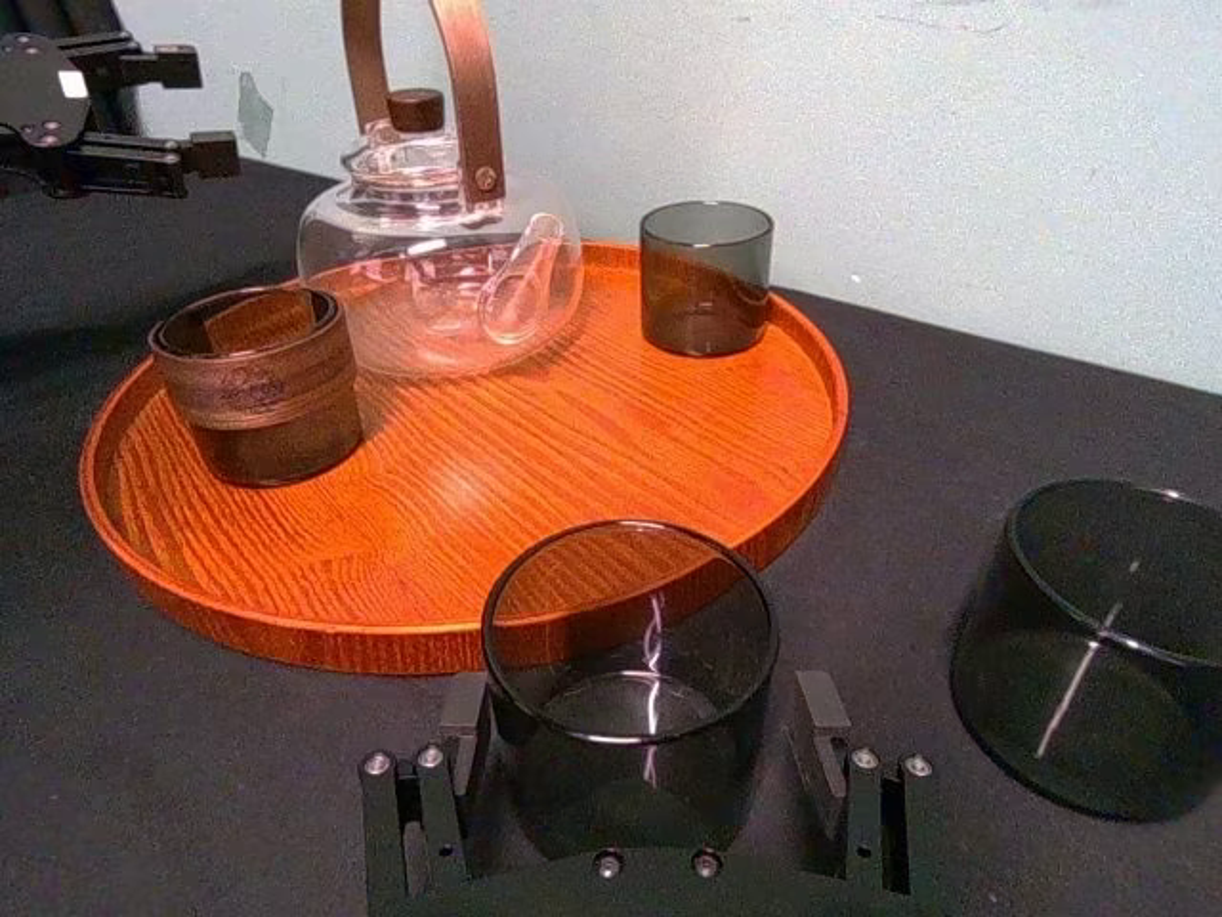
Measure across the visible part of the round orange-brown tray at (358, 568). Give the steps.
Actual size ≈ 28.7 cm
Opposite edges: (125, 565), (842, 372)
Size in the image = √((842 - 125)² + (565 - 372)²) = 743 px
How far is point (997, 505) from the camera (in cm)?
28.5
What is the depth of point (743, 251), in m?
0.352
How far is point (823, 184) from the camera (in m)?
0.428
